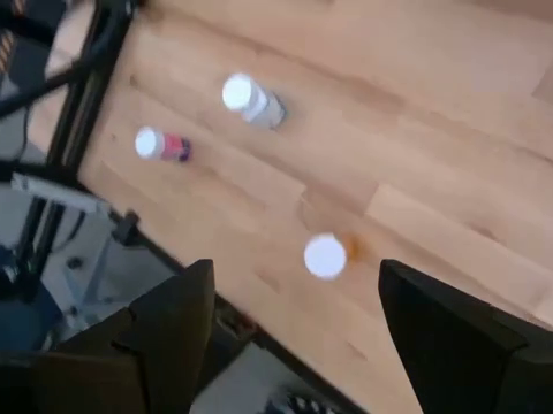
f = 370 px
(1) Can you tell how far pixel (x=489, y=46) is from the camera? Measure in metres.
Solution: 0.387 m
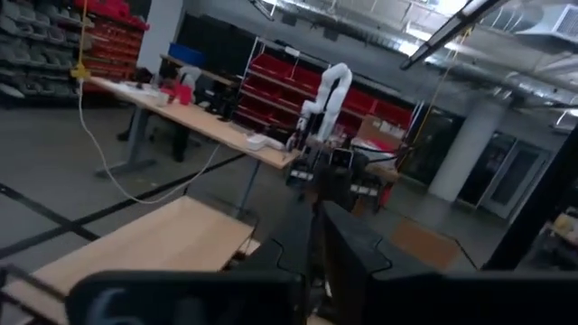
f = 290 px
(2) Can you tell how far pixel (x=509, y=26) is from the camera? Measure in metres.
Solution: 3.497 m
